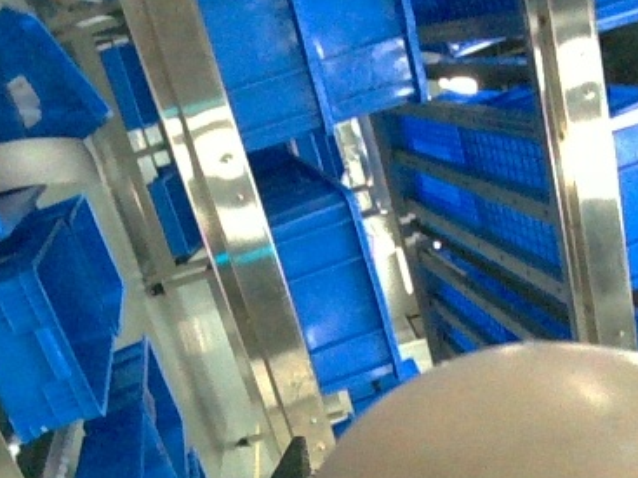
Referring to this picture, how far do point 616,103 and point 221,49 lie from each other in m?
0.68

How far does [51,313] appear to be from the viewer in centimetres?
123.9

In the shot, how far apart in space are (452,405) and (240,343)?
39.02 inches

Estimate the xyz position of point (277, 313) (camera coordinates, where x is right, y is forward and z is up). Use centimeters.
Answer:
(-6.8, 110.3, -12.0)

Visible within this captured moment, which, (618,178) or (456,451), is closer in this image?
(456,451)

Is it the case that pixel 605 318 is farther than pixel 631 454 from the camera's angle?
Yes

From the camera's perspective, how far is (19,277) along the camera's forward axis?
1216 millimetres

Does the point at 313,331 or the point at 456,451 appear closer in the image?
the point at 456,451

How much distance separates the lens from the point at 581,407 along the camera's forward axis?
7.5 centimetres

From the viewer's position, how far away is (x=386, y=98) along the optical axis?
109.4cm

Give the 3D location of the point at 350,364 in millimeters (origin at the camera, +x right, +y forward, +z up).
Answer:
(53, 1207, -219)

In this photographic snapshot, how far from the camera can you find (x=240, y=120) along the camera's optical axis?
1085 millimetres

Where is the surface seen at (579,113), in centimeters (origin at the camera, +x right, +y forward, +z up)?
(38.6, 106.6, 18.5)

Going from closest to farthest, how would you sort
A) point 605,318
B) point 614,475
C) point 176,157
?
point 614,475, point 176,157, point 605,318

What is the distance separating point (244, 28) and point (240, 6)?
32 mm

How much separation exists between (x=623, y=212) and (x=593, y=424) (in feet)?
4.05

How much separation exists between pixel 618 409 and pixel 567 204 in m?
1.10

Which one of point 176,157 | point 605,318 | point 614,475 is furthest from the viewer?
point 605,318

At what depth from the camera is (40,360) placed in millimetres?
1241

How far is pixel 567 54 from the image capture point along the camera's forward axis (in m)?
1.04

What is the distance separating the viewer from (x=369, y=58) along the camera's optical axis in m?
1.09

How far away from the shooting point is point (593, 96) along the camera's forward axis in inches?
41.62

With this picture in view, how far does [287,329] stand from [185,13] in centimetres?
49.5
